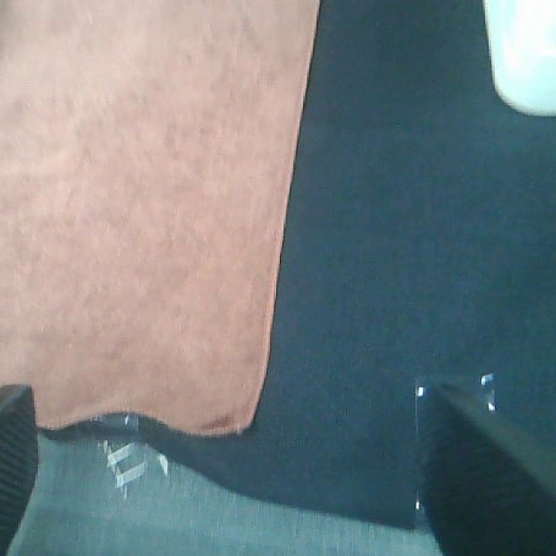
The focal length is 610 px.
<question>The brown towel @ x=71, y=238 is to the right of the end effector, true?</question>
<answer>no</answer>
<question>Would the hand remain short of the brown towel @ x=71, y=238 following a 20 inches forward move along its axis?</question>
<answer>no</answer>
